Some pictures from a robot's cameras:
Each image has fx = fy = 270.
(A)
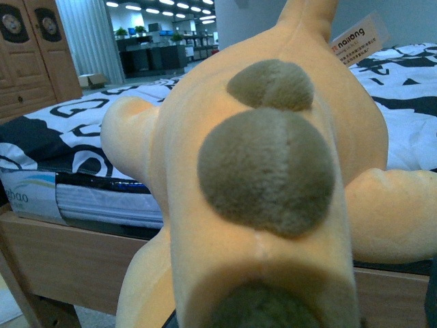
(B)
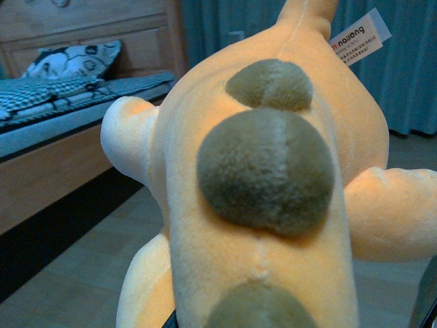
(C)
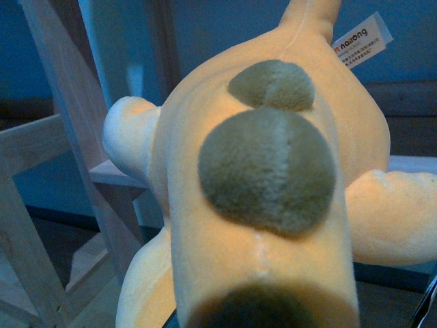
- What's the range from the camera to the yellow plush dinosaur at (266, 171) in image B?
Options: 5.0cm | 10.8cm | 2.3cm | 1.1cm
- 5.0cm
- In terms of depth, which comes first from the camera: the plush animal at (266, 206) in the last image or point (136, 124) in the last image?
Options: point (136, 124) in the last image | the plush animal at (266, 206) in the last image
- the plush animal at (266, 206) in the last image
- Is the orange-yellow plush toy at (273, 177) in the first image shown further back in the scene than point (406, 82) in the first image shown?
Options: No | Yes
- No
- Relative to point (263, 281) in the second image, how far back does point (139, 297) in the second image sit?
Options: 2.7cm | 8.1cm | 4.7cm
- 4.7cm
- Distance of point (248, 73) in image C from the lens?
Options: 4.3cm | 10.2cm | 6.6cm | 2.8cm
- 6.6cm
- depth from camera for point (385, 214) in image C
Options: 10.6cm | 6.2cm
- 10.6cm
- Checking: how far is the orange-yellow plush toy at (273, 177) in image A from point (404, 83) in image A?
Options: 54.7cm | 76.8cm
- 54.7cm
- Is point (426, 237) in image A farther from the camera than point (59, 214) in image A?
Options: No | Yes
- No
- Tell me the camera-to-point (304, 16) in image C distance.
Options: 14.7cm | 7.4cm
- 14.7cm
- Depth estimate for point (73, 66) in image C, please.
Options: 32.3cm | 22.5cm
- 32.3cm
